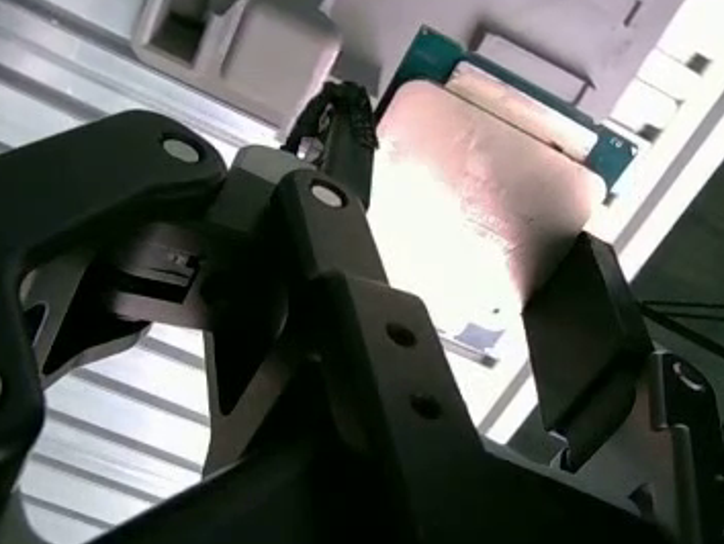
1. Please tell me the depth of the point at (158, 469) as seen from the camera. I need it in centimeters. Use a full sentence.
The z-distance from the camera to the point at (158, 469) is 52.5 cm.
2. Range to the point at (628, 495)? I need it in centimeters. Use a full sentence.
The point at (628, 495) is at a depth of 10.2 cm.
3. From the viewpoint of this shot, is the point at (375, 97) under 50 cm away?
yes
4. Please identify which of the point at (722, 109) and the point at (498, 264) is nearest the camera. Use a full sentence.
Between the point at (722, 109) and the point at (498, 264), the one that comes first in depth is the point at (498, 264).
5. So how far away from us is the point at (579, 133) in this picture? I need it in centimeters. Use a full sentence.
From the viewpoint of this photo, the point at (579, 133) is 14.4 cm away.
6. Report the point-to-point distance between the point at (158, 469) and the point at (498, 264). I need it in centimeters. Use a full sentence.
From the point at (158, 469) to the point at (498, 264) it is 42.0 cm.
7. How far off is the point at (291, 493) from whoever took this picture? I need it in centimeters. Use a full sentence.
The z-distance from the camera to the point at (291, 493) is 7.5 cm.
